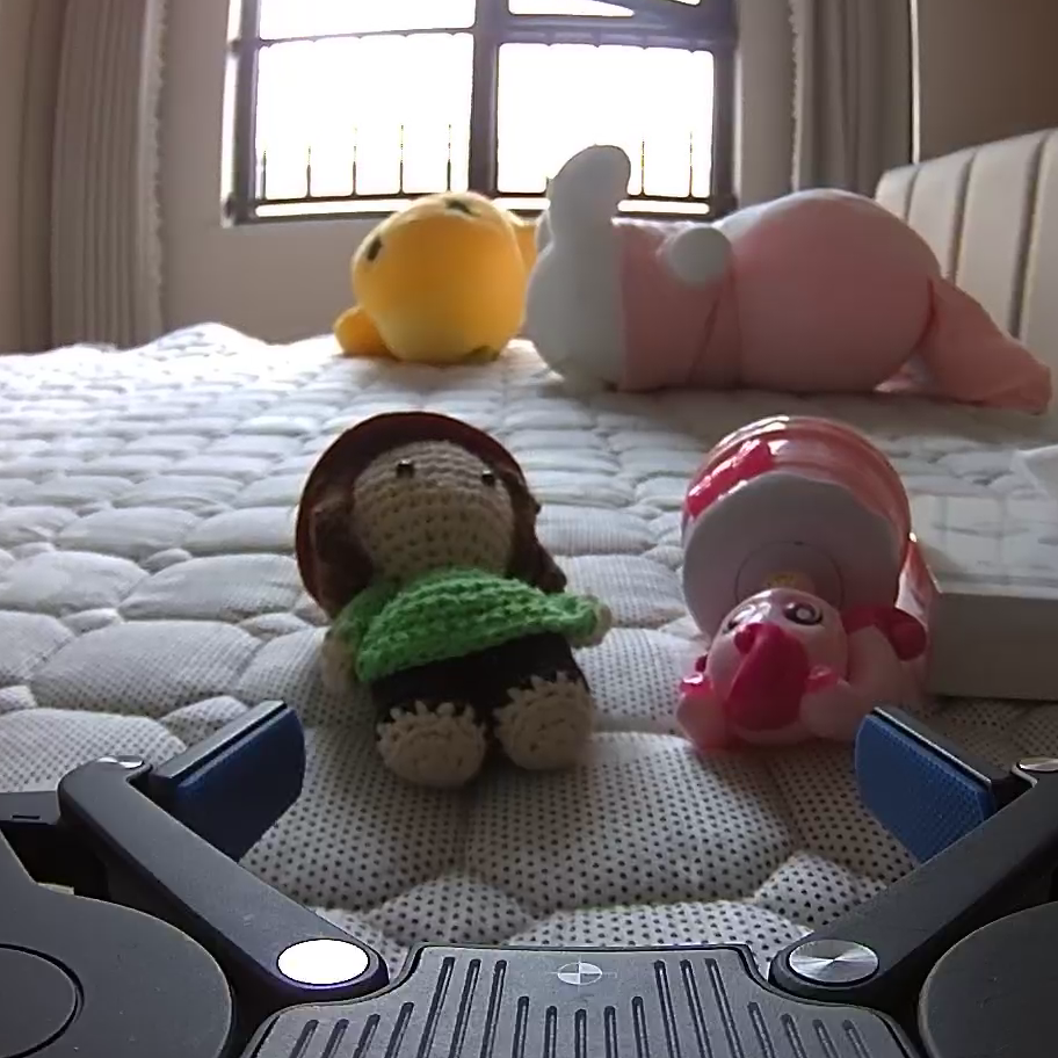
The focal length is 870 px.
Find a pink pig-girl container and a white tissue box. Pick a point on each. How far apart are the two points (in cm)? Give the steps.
Pink pig-girl container: pixel (791, 501), depth: about 23.9 cm
White tissue box: pixel (1029, 611), depth: about 22.3 cm
Offset in the image plane: about 7.6 cm
Depth offset = 23.9 - 22.3 = 1.6 cm
Total distance = sqrt(offset in the image plane^2 + depth offset^2) = sqrt(7.6^2 + 1.6^2) = 7.8 cm
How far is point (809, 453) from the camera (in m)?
0.252
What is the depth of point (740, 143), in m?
2.116
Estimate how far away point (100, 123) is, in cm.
192.1
